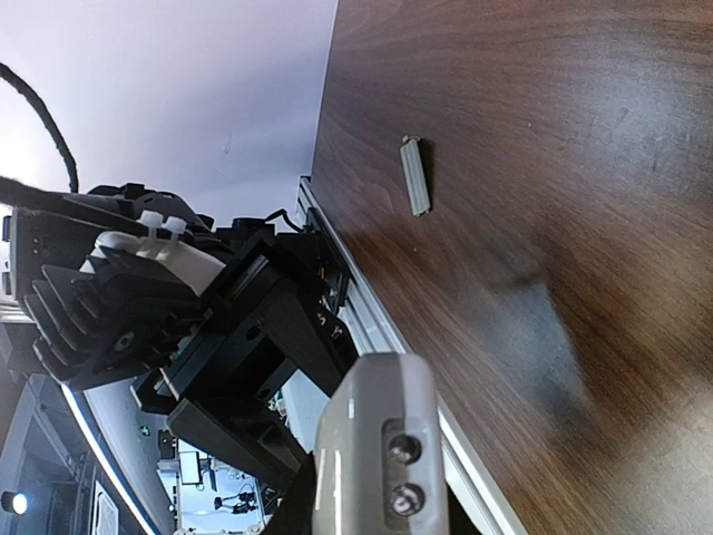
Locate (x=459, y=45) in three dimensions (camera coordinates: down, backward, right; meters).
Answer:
(-0.150, -0.222, 0.066)

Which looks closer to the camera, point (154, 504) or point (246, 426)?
point (246, 426)

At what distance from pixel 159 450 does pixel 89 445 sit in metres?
0.998

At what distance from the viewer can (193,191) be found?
24.52 inches

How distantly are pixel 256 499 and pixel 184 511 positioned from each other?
733mm

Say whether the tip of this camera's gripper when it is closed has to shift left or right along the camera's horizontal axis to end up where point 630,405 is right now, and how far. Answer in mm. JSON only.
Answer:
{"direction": "right", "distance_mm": 108}

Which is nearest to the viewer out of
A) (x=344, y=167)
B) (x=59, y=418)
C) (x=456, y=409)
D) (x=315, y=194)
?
(x=456, y=409)

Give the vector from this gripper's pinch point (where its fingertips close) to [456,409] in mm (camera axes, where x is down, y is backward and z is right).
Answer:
(44, -148, 62)

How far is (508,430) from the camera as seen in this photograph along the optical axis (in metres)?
0.190

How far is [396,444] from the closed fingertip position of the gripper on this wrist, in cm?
4.7

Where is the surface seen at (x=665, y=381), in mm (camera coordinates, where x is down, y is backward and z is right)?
(44, -106, 114)

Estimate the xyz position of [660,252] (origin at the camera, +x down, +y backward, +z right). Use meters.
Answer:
(-0.005, -0.111, 0.112)

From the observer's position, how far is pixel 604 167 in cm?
13.4

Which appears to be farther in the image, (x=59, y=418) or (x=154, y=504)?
(x=154, y=504)

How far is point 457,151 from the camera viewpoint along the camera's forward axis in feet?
0.773

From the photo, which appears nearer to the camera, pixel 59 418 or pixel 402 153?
pixel 402 153

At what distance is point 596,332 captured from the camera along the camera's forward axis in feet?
0.460

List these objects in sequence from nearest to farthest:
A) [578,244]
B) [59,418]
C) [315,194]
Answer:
[578,244], [315,194], [59,418]

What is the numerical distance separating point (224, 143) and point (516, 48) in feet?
1.739

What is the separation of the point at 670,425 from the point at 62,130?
0.787m

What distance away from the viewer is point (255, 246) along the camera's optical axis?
0.498 ft

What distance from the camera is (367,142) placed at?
0.382 metres

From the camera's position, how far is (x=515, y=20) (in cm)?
17.0

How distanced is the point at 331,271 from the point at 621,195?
37.3 centimetres

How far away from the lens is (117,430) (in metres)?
3.600

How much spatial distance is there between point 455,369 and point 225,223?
0.562m

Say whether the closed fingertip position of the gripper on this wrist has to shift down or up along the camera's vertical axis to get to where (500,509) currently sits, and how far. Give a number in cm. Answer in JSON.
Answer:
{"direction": "down", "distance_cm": 9.4}
